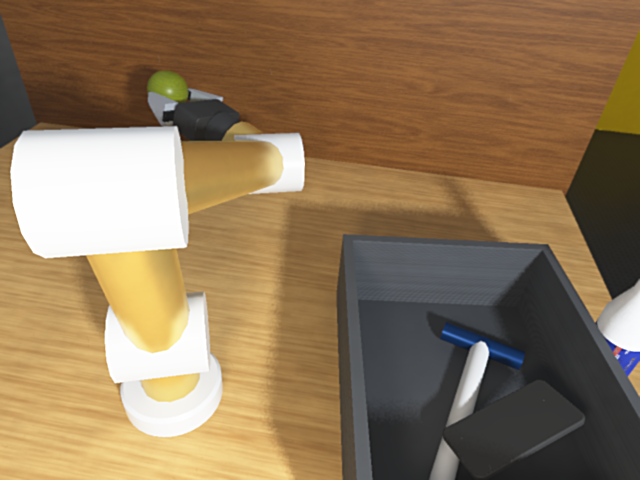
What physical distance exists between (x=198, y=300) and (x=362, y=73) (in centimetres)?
64.7

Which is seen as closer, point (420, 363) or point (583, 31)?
point (420, 363)

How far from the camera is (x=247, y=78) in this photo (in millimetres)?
1016

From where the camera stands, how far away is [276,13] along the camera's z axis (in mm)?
927

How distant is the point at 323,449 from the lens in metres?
0.554

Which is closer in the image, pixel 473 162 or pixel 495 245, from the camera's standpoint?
pixel 495 245

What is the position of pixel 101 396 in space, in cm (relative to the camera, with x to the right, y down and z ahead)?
(-27.1, 19.4, 59.0)

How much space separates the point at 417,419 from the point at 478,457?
0.093m

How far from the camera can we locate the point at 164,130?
33.0 cm

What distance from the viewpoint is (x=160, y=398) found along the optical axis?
546mm

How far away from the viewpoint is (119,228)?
315 mm

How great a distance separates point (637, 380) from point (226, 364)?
56.6 centimetres

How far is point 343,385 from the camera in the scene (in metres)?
0.567

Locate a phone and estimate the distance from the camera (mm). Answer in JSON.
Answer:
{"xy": [511, 429], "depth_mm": 529}

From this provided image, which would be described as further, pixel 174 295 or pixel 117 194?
pixel 174 295

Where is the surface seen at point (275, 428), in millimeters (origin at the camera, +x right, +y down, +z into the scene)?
(-53, 226, 571)

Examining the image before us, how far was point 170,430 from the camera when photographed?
1.783ft

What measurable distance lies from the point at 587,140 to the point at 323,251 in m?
0.606
